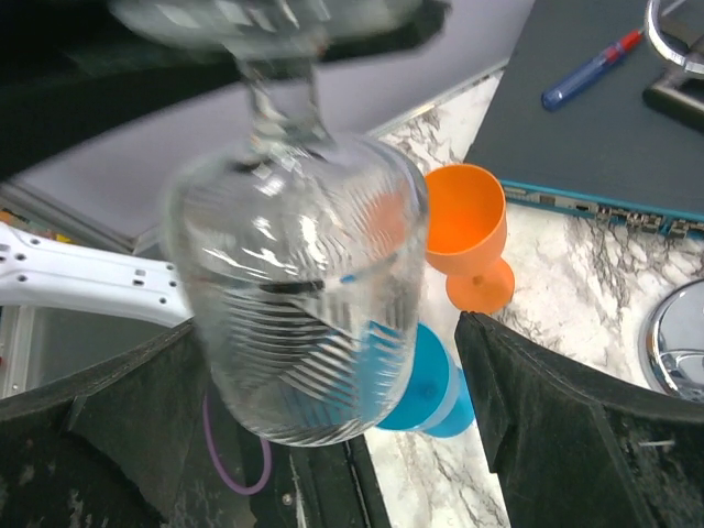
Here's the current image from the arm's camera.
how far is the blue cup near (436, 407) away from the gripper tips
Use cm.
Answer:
~17.8 cm.
